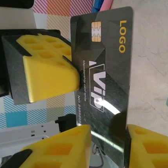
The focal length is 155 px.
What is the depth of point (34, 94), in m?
0.108
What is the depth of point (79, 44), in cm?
10.1
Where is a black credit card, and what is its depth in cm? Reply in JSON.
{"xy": [103, 57], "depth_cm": 8.7}
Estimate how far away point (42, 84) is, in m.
0.107
